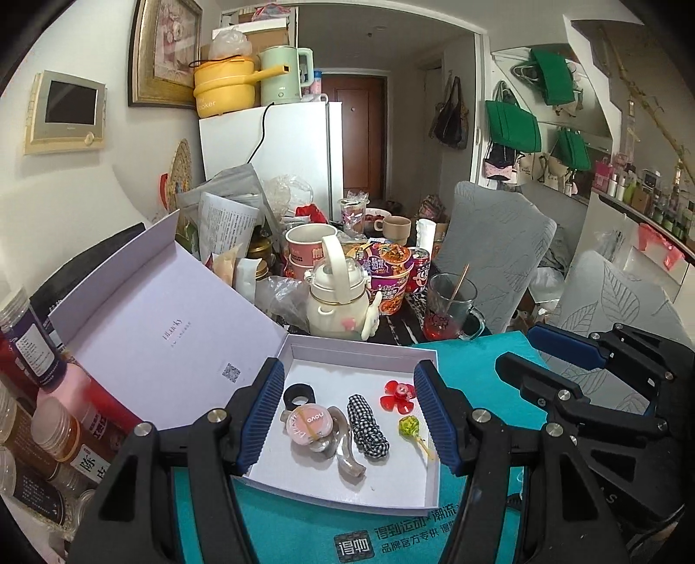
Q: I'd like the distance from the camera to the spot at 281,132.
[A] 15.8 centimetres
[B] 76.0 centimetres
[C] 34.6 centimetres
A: B
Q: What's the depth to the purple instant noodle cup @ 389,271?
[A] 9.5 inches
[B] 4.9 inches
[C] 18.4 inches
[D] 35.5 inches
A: C
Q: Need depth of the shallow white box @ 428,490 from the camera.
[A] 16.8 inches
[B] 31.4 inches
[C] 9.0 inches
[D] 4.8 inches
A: C
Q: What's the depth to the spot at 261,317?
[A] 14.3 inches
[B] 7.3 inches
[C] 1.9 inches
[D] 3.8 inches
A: A
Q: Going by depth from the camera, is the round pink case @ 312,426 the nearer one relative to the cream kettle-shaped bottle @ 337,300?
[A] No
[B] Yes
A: B
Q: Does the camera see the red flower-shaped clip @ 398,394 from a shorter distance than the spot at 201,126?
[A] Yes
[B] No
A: A
